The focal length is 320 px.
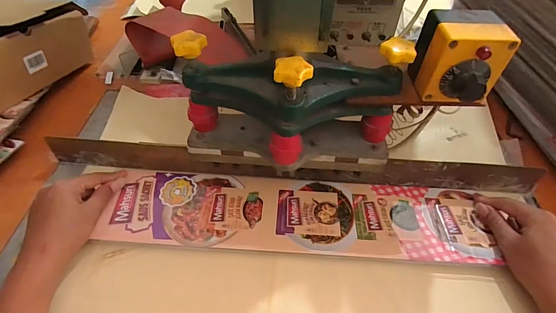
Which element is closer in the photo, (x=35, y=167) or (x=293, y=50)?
(x=293, y=50)

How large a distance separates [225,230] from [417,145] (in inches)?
13.49

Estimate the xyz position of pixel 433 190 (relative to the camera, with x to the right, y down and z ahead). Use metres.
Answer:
(0.237, 0.052, 0.486)

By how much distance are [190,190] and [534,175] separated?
50.8 centimetres

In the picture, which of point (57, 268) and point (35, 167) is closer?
point (57, 268)

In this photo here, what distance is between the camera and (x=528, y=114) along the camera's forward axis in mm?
566

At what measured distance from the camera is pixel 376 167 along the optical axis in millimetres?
420

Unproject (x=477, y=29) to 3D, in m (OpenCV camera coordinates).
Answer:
(0.196, -0.124, 0.312)

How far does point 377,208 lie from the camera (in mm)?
461

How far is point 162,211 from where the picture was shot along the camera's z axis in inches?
17.78

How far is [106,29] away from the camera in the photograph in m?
0.832

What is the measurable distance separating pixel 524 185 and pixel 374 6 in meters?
0.372

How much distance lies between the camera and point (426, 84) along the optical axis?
0.348 meters

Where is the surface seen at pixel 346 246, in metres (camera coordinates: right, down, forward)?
(0.090, 0.118, 0.417)

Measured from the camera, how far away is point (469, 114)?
558mm

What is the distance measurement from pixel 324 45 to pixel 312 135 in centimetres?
13.5

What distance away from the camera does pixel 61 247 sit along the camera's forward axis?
1.252 feet

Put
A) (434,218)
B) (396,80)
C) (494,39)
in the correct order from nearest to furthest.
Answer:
1. (494,39)
2. (396,80)
3. (434,218)

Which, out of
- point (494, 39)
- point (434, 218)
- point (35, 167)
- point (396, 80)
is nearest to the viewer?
point (494, 39)

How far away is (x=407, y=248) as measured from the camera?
41.6 centimetres

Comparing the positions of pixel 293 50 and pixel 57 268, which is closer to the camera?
pixel 293 50

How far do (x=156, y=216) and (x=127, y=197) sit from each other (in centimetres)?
6.1

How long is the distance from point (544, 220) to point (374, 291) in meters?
0.215
